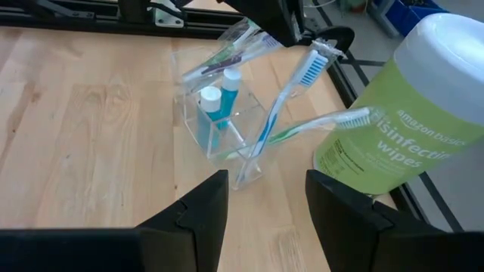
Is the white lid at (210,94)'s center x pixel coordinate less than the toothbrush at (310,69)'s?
Yes
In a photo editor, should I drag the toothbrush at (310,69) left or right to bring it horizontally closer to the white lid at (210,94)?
Left
